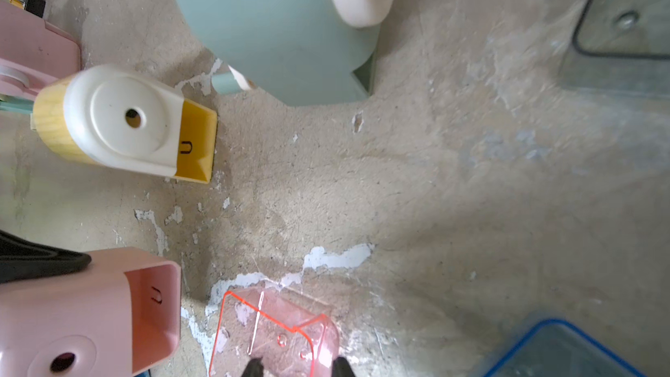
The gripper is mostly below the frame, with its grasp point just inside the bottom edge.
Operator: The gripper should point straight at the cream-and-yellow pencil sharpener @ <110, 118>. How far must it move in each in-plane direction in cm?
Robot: 8.7 left and 6.9 up
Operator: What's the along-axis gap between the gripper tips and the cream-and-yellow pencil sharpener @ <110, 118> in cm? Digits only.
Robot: 7.0
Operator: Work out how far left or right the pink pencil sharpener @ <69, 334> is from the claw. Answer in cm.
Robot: 9.1 left
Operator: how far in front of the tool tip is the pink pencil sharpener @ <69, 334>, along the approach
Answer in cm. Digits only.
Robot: 1.5
